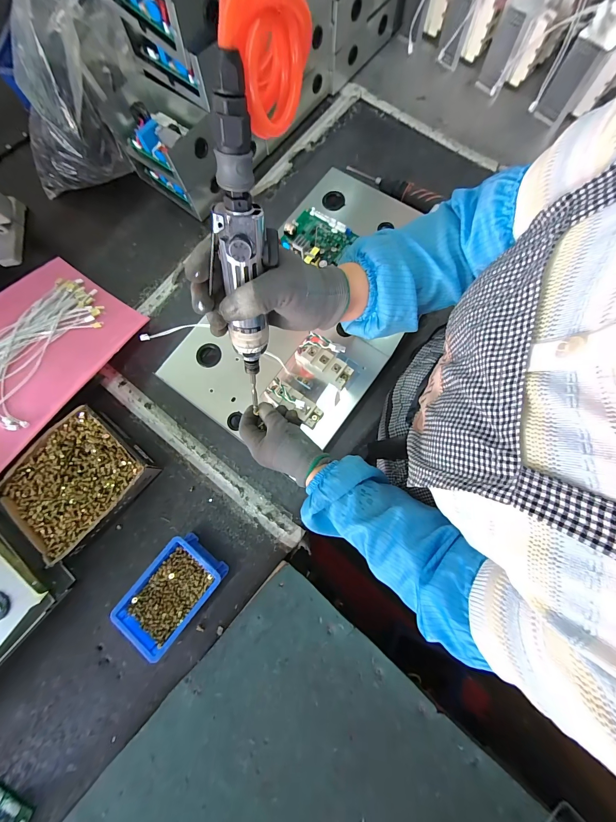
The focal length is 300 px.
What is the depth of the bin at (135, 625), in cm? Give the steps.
Edges: (206, 549), (129, 641)
Actual size across the line of sight ≈ 18.8 cm
Size in pixels = sqrt((206 - 129)^2 + (641 - 549)^2) = 120 px
Distance from the camera = focal length * actual size / size in pixels = 300 * 18.8 / 120 = 47.0 cm
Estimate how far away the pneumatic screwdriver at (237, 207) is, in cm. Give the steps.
Edges: (221, 51), (257, 408)
Actual size across the line of sight ≈ 33.5 cm
Size in pixels = sqrt((257 - 221)^2 + (408 - 51)^2) = 359 px
Distance from the camera = focal length * actual size / size in pixels = 300 * 33.5 / 359 = 28.0 cm
